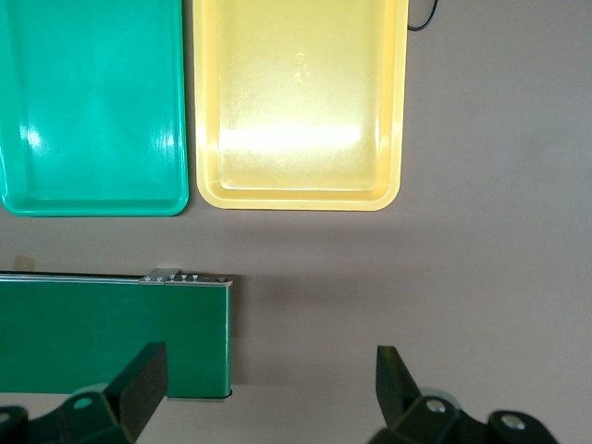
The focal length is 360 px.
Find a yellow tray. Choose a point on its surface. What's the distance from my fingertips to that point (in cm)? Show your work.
Where the fingertips would meet: at (274, 353), depth ≈ 16.4 cm
Yellow tray: at (301, 78), depth ≈ 47.3 cm
Ahead = object depth - fingertip depth = 47.3 - 16.4 = 30.9 cm
Right of the fingertips ≈ 1.4 cm
Down from the fingertips ≈ -25.2 cm
Straight-line distance = √(ahead² + right² + down²) = √(30.9² + 1.4² + (-25.2)²) = 39.9 cm
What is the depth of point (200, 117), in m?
0.462
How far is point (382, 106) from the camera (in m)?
0.473
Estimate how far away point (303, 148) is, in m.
0.486
